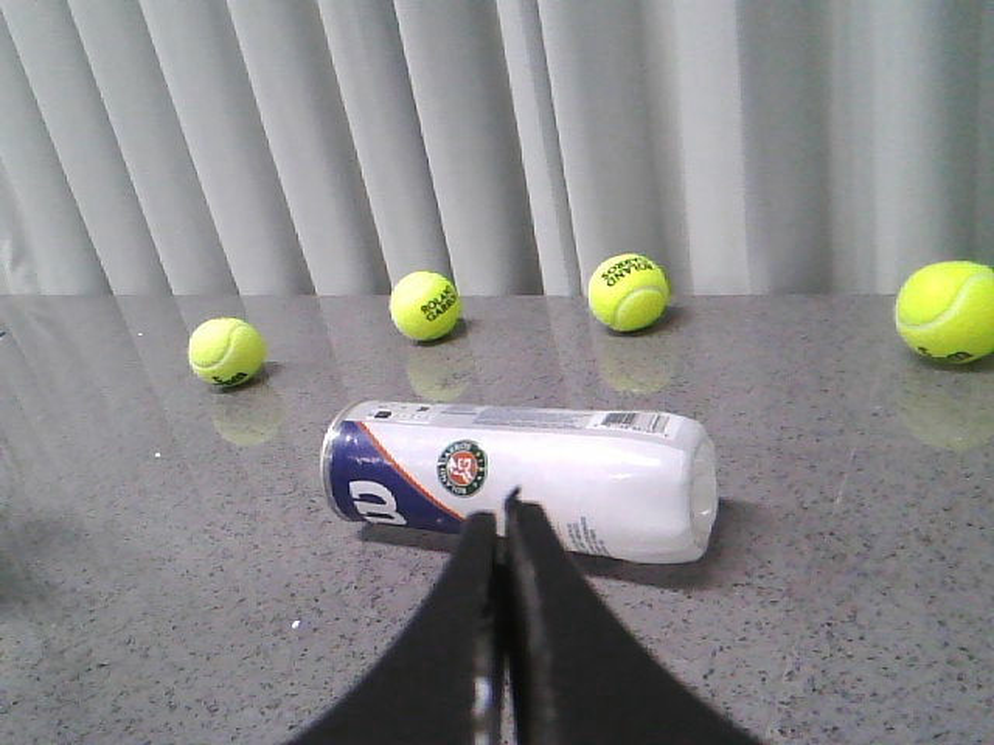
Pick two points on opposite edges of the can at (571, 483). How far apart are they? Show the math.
Physical size ≈ 21.4 cm
Edge pixels: (321, 474), (717, 489)
Size in the image = √((717 - 321)² + (489 - 474)²) = 396 px
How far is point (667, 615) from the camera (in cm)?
34.7
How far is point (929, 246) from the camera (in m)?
0.621
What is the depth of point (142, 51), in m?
0.959
